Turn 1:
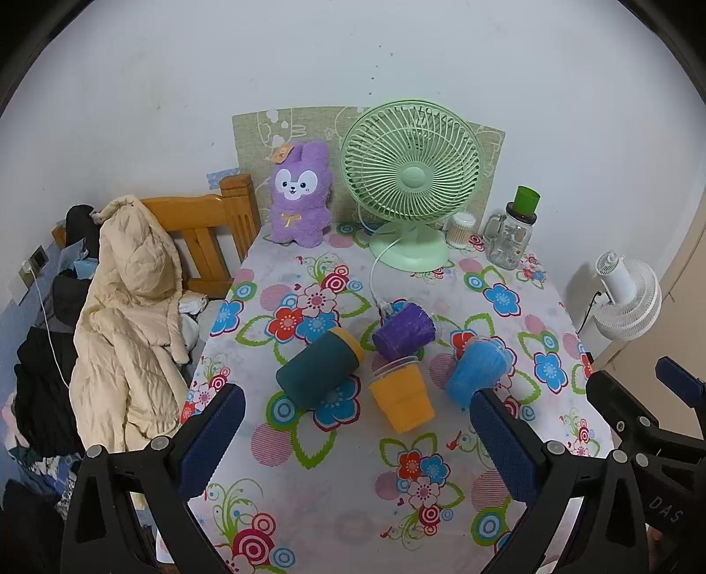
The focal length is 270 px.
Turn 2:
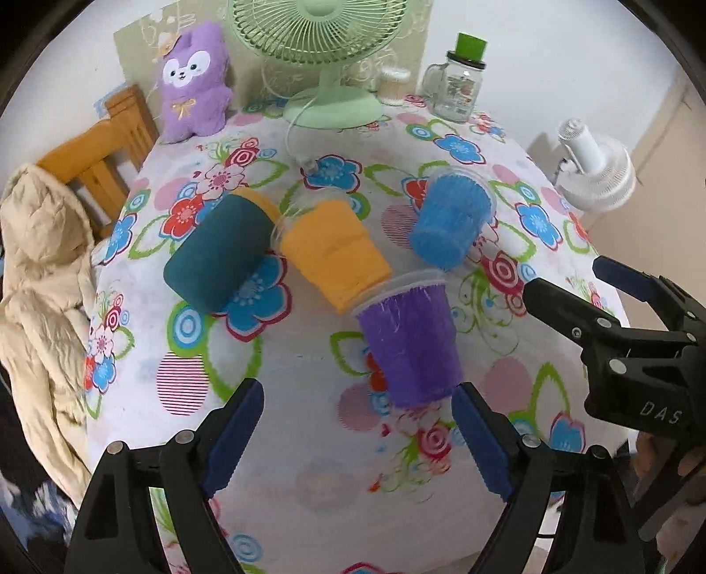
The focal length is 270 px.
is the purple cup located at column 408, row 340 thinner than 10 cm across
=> yes
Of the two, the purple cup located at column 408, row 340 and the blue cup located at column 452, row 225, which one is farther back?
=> the blue cup
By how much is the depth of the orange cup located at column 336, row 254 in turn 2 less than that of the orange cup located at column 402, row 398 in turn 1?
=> 11.2 cm
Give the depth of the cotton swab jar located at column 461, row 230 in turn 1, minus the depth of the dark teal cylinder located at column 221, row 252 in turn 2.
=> 36.2 cm
